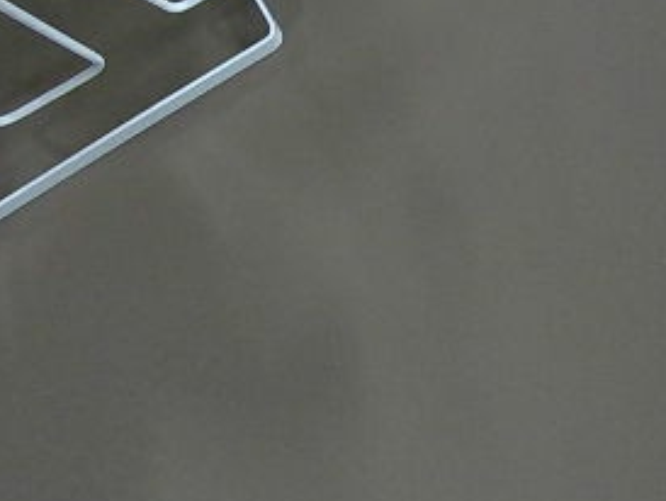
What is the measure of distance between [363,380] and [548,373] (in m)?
0.063

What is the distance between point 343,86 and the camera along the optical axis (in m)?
0.395

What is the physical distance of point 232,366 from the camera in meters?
0.398

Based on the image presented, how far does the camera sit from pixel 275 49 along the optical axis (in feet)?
1.308

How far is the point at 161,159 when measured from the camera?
1.324ft

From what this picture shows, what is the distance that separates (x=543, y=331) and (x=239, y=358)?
0.104m

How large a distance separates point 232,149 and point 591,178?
126mm

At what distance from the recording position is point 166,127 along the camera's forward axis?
404mm

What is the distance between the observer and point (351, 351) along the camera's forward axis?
1.288 feet

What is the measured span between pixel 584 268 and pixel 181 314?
139mm

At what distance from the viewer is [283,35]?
39.9cm

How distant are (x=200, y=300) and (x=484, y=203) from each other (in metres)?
0.103

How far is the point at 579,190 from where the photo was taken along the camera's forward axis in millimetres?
383

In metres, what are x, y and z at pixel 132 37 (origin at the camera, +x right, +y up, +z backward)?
(-0.071, 0.075, -0.405)

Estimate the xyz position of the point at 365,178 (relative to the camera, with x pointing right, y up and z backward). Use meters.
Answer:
(0.011, 0.025, -0.393)

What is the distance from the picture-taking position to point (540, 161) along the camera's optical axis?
38.5cm

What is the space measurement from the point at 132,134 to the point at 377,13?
0.096 meters

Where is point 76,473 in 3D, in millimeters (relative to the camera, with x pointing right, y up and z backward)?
(-86, -74, -405)
